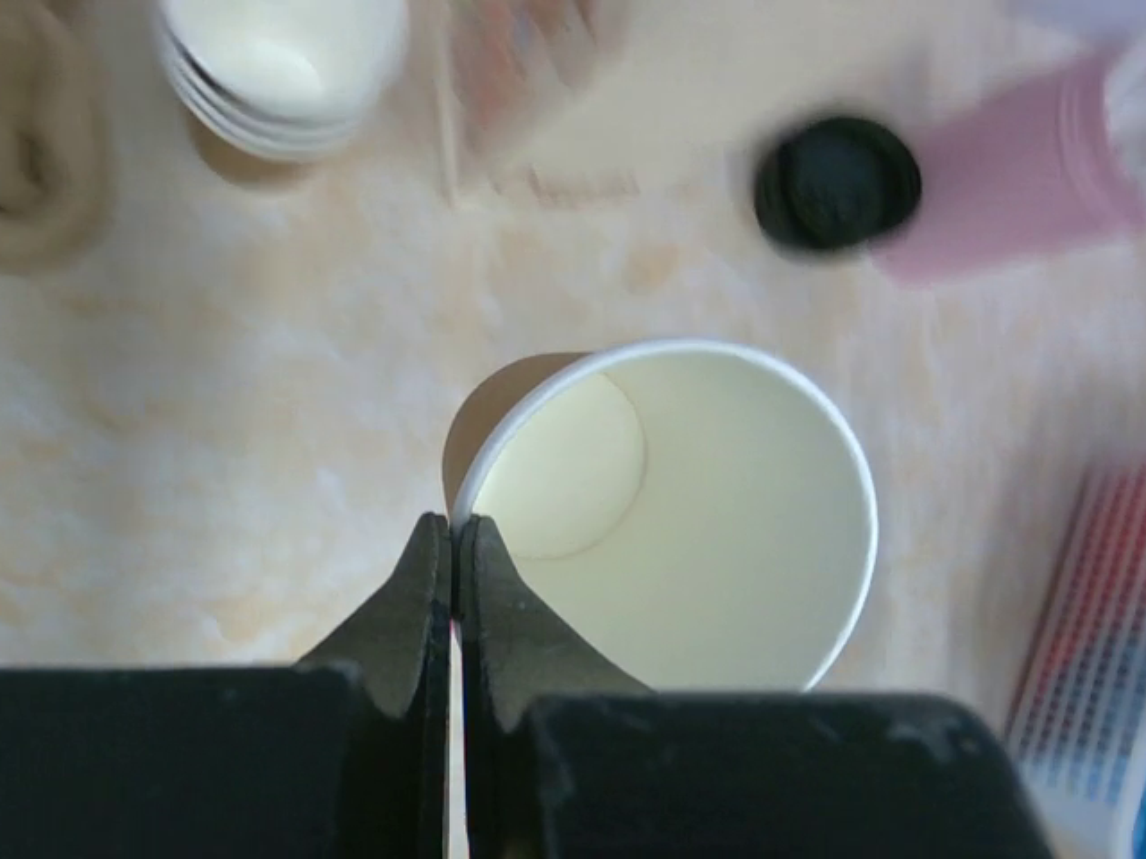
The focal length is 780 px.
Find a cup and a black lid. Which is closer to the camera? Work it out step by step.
Cup: pixel (659, 460), depth ≈ 22.2 cm
Black lid: pixel (838, 178), depth ≈ 49.6 cm
Depths: 22.2 < 49.6
Closer to the camera: cup
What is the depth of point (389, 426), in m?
0.421
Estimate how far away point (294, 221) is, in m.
0.408
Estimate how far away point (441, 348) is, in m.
0.433
